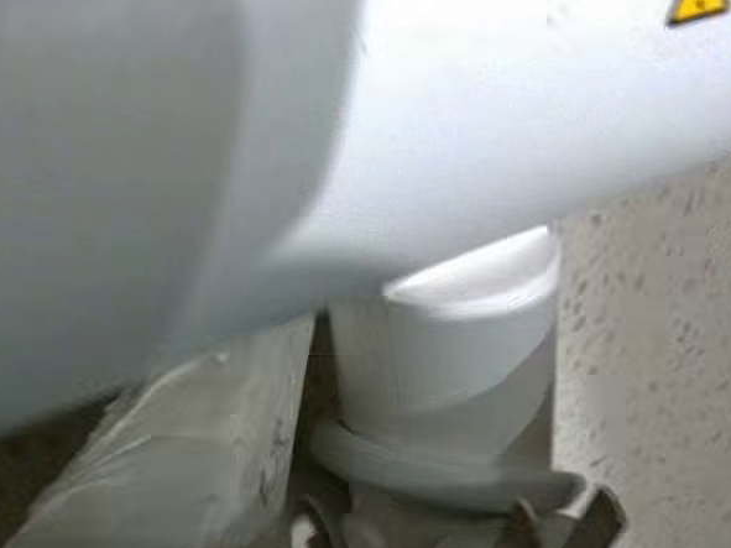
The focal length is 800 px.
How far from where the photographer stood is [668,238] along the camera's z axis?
19.1cm

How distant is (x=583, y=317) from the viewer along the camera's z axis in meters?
0.184

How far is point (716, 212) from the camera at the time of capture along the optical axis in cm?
19.9

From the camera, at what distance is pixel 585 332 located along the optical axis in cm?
18.6

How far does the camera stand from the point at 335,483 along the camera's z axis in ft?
0.468

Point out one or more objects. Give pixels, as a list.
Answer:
- speckled counter [666, 339]
- hair dryer [417, 43]
